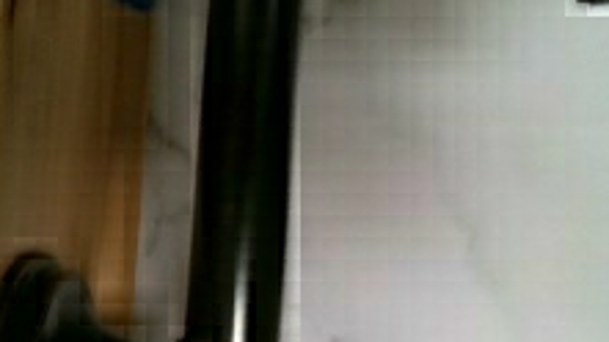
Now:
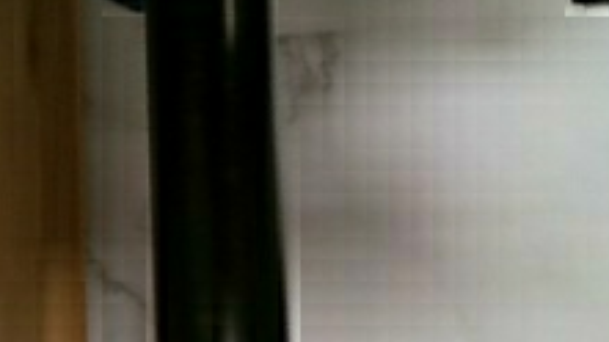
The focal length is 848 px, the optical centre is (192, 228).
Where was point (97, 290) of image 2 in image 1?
[153, 150]
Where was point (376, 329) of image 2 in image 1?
[373, 197]
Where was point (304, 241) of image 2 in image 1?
[324, 121]
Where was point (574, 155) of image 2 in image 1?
[553, 72]
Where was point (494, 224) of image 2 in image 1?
[480, 122]
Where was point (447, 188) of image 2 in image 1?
[446, 89]
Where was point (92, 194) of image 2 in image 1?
[157, 67]
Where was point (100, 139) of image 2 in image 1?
[167, 22]
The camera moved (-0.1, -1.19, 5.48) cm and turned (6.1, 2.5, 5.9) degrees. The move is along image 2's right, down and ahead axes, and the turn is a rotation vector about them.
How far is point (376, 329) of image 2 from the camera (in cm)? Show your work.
In image 1: (373, 197)
Lens distortion: small
Corrected for the turn = (373, 197) rotated by (-6.1, -2.5, -5.9) degrees = (335, 271)
Parallax in y = 271 − 329 = -58 px
Pixels from centre = 271 − 228 = 43 px
Depth = (focal length × move down − pixels from centre × move ahead) / parallax = (848 × (-1.19) − 43 × 5.48) / (-58) = (-1009.12 − 235.64) / (-58) = -1244.76 / (-58) = 21.5 cm
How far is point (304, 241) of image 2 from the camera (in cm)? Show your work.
In image 1: (324, 121)
Lens distortion: small
Corrected for the turn = (324, 121) rotated by (-6.1, -2.5, -5.9) degrees = (279, 201)
Parallax in y = 201 − 241 = -40 px
Pixels from centre = 201 − 228 = -27 px
Depth = (focal length × move down − pixels from centre × move ahead) / parallax = (848 × (-1.19) − (-27) × 5.48) / (-40) = (-1009.12 − (-147.96)) / (-40) = -861.16 / (-40) = 21.5 cm
